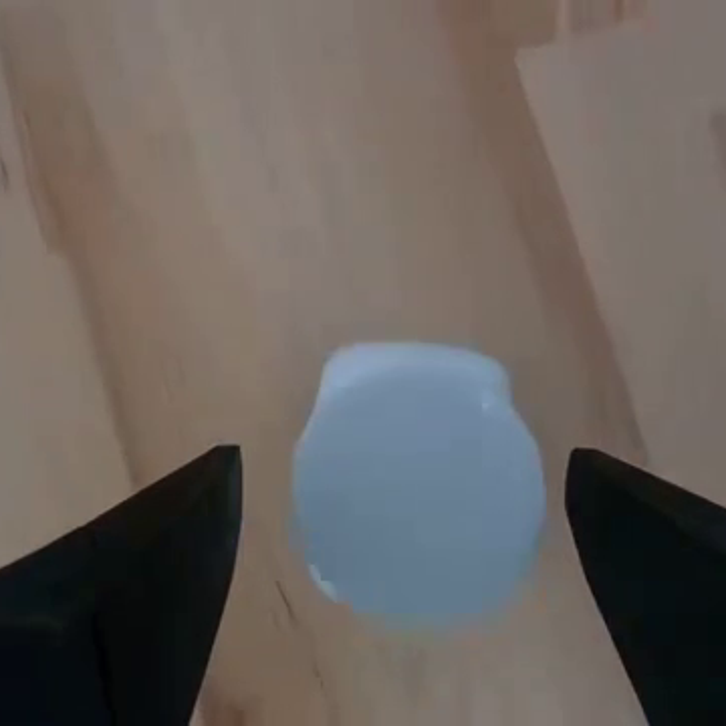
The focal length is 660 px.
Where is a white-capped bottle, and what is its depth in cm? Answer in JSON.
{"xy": [418, 485], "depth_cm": 9.9}
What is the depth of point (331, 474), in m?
0.10
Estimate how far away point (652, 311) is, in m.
0.18
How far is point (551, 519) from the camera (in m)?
0.18
